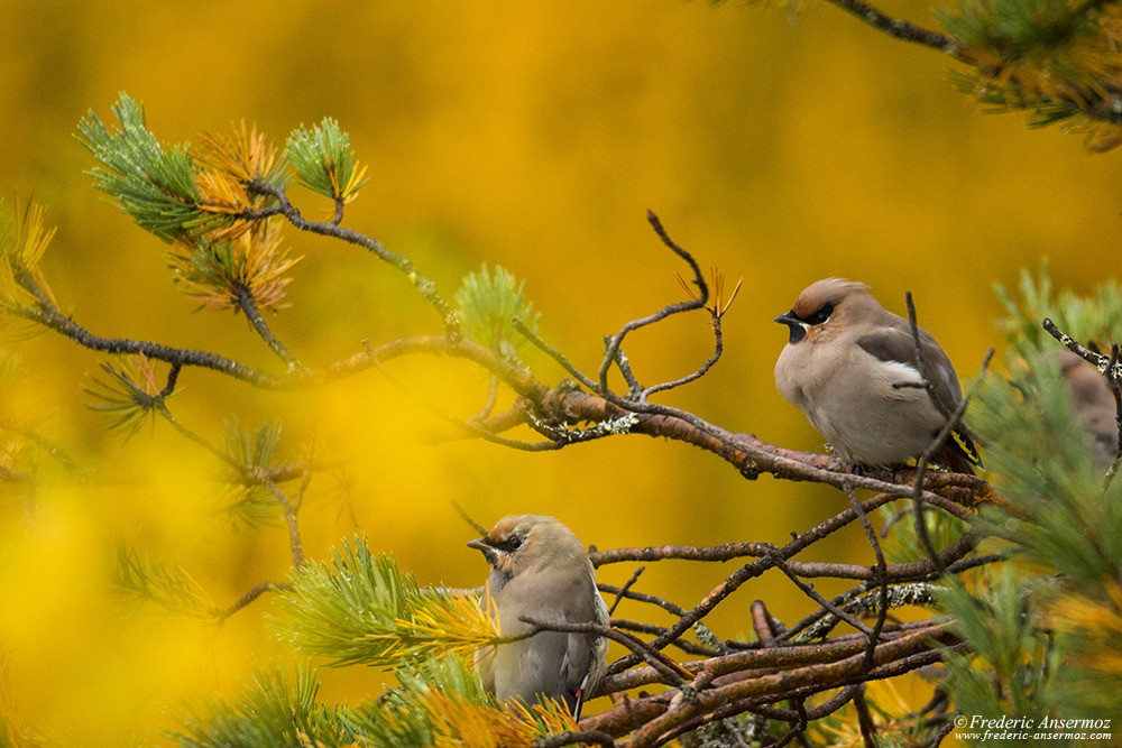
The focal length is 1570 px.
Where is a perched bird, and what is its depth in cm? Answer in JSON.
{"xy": [870, 379], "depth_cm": 92.0}
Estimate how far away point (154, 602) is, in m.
0.832
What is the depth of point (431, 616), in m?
0.661
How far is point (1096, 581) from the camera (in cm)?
55.5
